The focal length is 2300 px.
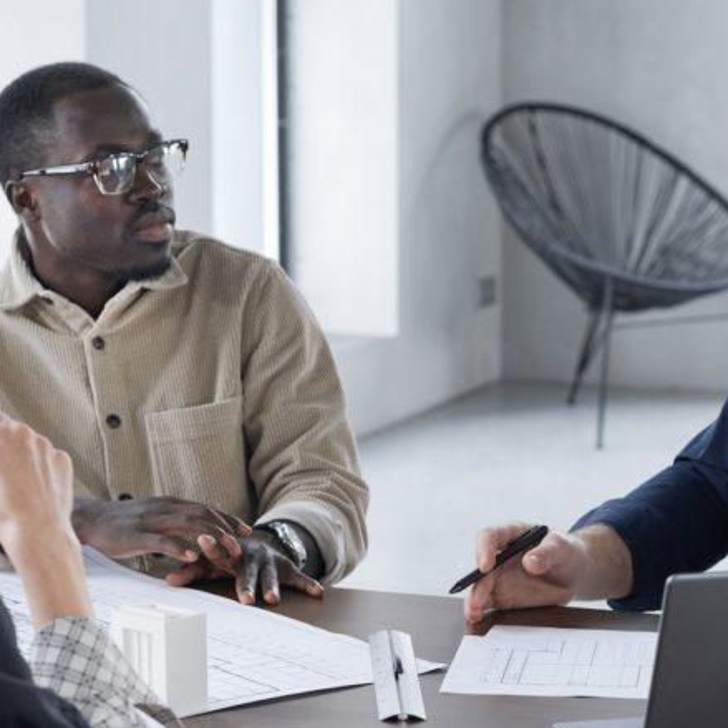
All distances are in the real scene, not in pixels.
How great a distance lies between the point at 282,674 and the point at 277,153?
15.5 ft

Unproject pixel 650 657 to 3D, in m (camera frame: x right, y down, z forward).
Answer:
(0.28, 0.28, 2.22)

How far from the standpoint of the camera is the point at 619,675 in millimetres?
2165

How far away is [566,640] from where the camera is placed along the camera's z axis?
2.29 metres

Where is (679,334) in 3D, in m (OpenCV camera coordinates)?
(1.02, -0.10, 7.44)

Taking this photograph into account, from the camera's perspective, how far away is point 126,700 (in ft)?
5.31

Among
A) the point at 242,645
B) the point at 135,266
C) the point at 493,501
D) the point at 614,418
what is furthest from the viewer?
the point at 614,418

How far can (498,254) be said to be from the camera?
759 cm

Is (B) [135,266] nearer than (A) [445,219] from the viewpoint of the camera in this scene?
Yes

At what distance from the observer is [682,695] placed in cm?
178

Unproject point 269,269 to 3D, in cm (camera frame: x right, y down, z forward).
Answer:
(-12, -12, 299)

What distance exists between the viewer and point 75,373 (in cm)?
289

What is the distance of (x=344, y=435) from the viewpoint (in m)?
2.94

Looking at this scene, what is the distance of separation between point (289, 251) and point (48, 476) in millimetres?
5202

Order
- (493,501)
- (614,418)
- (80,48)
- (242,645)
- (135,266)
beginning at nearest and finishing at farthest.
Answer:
(242,645) < (135,266) < (80,48) < (493,501) < (614,418)

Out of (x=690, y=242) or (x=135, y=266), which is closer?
(x=135, y=266)

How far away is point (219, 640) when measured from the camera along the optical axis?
2307 mm

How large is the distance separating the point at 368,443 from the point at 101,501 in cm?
391

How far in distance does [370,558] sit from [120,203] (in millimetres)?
2506

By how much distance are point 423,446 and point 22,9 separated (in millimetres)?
2071

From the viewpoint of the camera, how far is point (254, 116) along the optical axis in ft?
21.9

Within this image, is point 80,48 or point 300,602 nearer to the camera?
point 300,602

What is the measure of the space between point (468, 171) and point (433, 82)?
43cm
